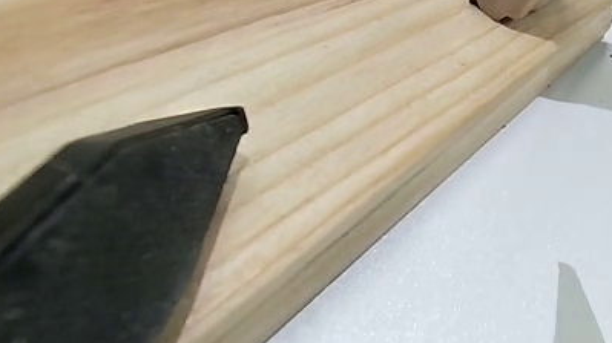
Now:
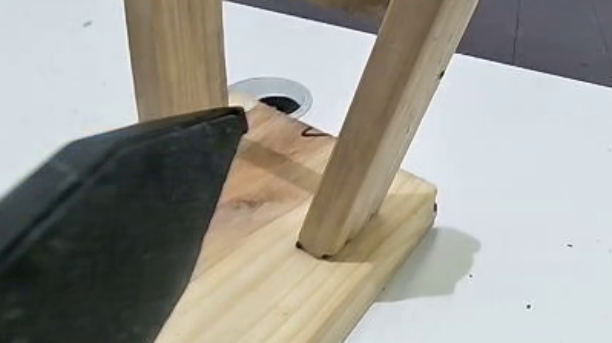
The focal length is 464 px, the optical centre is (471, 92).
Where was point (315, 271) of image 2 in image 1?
[493, 33]
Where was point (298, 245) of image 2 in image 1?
[472, 1]
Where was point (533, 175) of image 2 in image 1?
out of view
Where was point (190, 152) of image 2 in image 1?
on the gripper
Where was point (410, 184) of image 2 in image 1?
out of view
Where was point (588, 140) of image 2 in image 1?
out of view
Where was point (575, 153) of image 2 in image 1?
out of view
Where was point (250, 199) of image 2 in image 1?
out of view
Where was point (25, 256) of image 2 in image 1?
on the gripper
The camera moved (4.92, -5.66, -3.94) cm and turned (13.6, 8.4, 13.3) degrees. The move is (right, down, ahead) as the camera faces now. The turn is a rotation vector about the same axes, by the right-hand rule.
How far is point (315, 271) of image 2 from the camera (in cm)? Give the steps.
Same point in image 1: (493, 33)
Lens distortion: small
Without the rotation = (493, 33) rotated by (-13.6, -8.4, -13.3) degrees = (424, 147)
Shift in y = 147 − 271 = -124 px
Pixels from centre = 147 − 92 = 55 px
Depth = (focal length × move down − pixels from centre × move ahead) ÷ shift = (464 × (-5.66) − 55 × (-3.94)) ÷ (-124) = (-2626.24 − (-216.7)) ÷ (-124) = -2409.54 ÷ (-124) = 19.4 cm
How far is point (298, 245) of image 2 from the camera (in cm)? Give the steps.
Same point in image 1: (472, 1)
Lens distortion: small
Without the rotation = (472, 1) rotated by (-13.6, -8.4, -13.3) degrees = (396, 121)
Shift in y = 121 − 245 = -124 px
Pixels from centre = 121 − 92 = 29 px
Depth = (focal length × move down − pixels from centre × move ahead) ÷ shift = (464 × (-5.66) − 29 × (-3.94)) ÷ (-124) = (-2626.24 − (-114.26)) ÷ (-124) = -2511.98 ÷ (-124) = 20.3 cm
